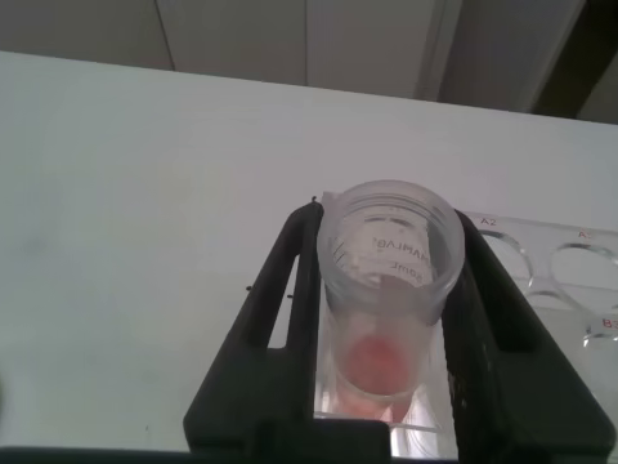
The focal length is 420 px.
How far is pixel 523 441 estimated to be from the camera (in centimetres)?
5.9

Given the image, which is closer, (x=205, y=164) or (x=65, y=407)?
(x=65, y=407)

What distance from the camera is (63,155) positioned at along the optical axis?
0.270 m

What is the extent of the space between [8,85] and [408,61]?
2.392 ft

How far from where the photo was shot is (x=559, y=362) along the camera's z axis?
0.238 feet

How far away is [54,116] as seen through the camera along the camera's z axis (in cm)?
29.2

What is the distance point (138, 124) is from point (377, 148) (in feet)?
0.524

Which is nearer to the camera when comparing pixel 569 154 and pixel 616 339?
pixel 616 339

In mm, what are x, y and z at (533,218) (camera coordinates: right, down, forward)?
(134, -8, 240)

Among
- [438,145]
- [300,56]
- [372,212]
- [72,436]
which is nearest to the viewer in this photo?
[372,212]

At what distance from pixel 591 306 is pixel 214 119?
0.255m

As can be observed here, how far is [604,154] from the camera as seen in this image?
0.888 ft

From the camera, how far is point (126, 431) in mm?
173

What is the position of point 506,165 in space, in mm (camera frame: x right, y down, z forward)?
(130, -43, 264)

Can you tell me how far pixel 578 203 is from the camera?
24.6cm

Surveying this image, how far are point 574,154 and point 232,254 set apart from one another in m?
0.235

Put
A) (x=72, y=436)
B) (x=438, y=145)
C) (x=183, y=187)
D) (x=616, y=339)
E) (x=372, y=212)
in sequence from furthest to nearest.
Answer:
1. (x=438, y=145)
2. (x=183, y=187)
3. (x=616, y=339)
4. (x=72, y=436)
5. (x=372, y=212)

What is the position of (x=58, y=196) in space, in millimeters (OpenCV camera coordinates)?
(-143, -20, 250)

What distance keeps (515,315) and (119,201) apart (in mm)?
225

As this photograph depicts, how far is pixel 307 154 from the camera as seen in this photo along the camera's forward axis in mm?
271

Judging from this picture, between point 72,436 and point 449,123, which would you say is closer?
point 72,436

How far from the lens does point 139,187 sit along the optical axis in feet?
0.833

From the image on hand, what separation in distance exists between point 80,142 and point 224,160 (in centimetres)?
9.4
